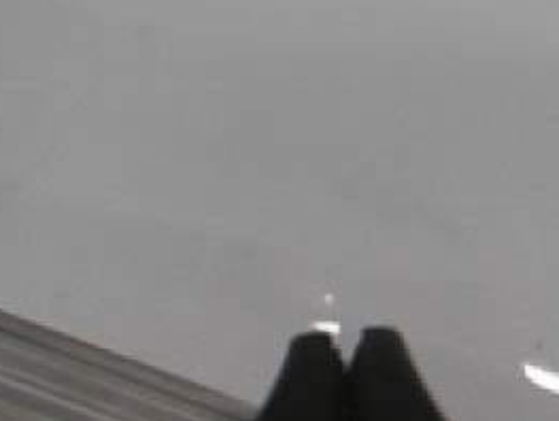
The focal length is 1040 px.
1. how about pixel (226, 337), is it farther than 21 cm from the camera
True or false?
false
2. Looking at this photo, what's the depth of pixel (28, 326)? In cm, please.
~17.1 cm
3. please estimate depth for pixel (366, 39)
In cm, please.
~16.7 cm
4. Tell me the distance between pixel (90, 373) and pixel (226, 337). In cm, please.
~2.1 cm
